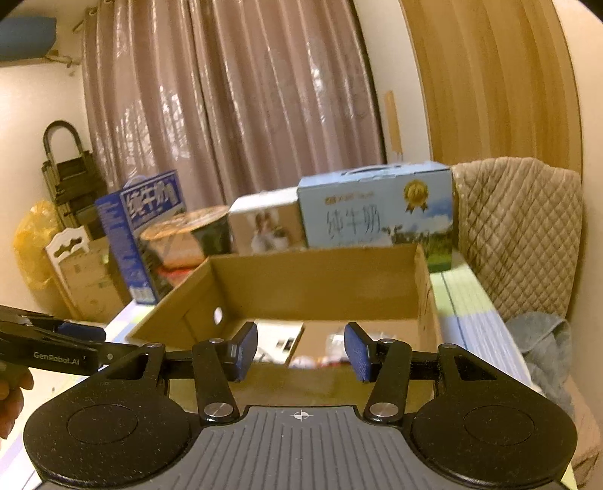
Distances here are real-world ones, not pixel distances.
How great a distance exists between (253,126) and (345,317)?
1.247 m

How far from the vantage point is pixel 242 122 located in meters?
1.303

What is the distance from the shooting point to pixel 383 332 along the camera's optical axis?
1.296ft

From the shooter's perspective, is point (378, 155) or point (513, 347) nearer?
point (513, 347)

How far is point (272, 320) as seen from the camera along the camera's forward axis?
18.65 inches

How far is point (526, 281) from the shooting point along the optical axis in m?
0.534

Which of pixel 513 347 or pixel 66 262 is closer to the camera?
pixel 513 347

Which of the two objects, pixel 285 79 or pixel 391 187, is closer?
pixel 391 187

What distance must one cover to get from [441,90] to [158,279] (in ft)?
2.494

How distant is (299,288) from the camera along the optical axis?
42.8 cm

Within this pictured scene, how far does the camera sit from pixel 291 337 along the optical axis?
421mm

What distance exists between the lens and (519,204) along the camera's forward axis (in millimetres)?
481

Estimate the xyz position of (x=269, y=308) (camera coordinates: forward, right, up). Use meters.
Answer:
(0.463, -0.052, -0.078)

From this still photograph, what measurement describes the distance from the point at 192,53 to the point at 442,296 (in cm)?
164.4

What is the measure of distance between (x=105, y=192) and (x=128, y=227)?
1.625 m

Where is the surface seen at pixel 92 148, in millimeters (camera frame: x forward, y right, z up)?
(1529, -1526, 828)

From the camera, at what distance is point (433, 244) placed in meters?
0.474
